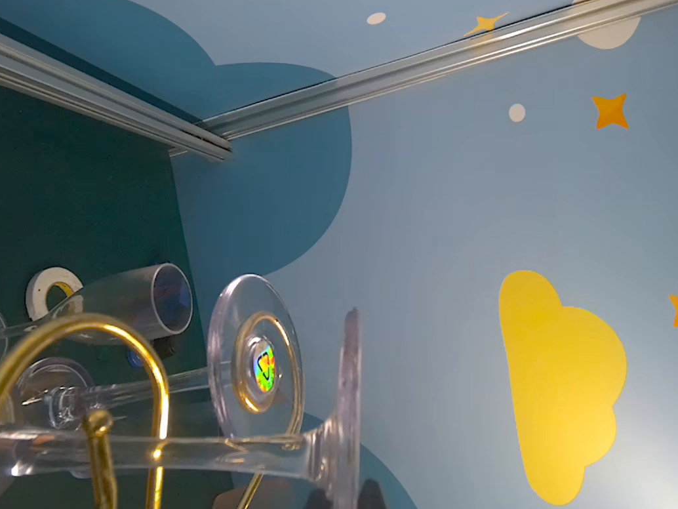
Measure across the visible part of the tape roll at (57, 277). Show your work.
True size ≈ 6.1 cm
Opposite edges: (26, 306), (71, 271)
Size in pixels = √((71 − 26)² + (306 − 271)²) = 57 px
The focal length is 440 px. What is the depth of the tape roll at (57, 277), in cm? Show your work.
Depth = focal length × true size / size in pixels = 440 × 6.1 / 57 = 47.1 cm
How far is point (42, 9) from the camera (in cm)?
41.4
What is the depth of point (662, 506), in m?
0.684
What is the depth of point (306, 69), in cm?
67.1
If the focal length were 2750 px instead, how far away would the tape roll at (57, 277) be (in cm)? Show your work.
Depth = focal length × true size / size in pixels = 2750 × 6.1 / 57 = 294.3 cm
